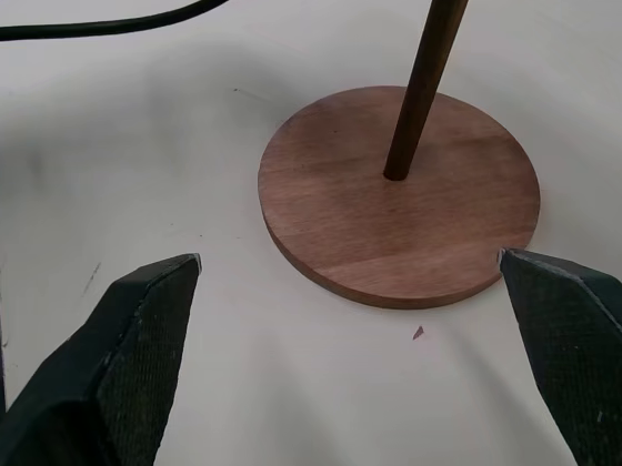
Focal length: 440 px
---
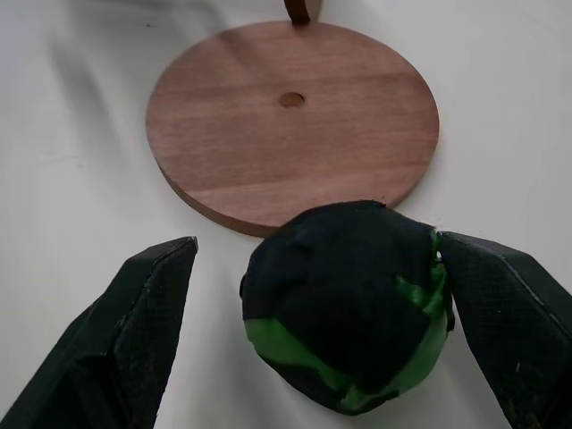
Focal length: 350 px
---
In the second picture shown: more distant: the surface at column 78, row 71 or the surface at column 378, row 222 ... the surface at column 78, row 71
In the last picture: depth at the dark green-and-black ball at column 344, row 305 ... 7.8 centimetres
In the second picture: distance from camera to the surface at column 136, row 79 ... 19.7 centimetres
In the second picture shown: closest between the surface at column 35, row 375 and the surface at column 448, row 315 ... the surface at column 35, row 375
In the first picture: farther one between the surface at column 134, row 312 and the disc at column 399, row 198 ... the disc at column 399, row 198
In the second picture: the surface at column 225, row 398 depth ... 10.7 centimetres
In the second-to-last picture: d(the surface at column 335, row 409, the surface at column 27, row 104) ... 26.9 centimetres
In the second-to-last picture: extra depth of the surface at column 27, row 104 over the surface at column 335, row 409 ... 11.0 centimetres
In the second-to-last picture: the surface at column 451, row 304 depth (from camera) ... 19.5 centimetres
